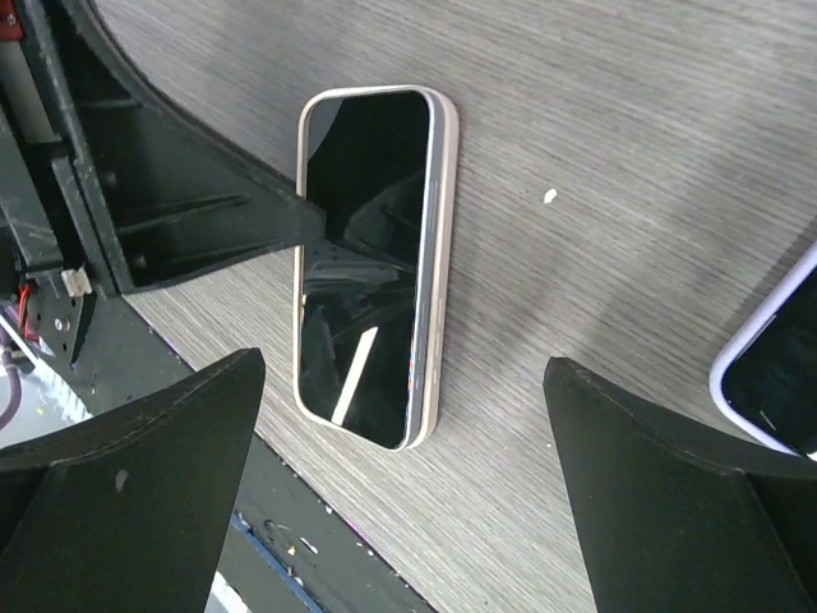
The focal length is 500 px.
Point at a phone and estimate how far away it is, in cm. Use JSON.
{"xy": [375, 146], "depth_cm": 19.8}
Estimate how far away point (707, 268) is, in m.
0.160
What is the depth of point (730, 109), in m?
0.151
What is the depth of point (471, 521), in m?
0.219
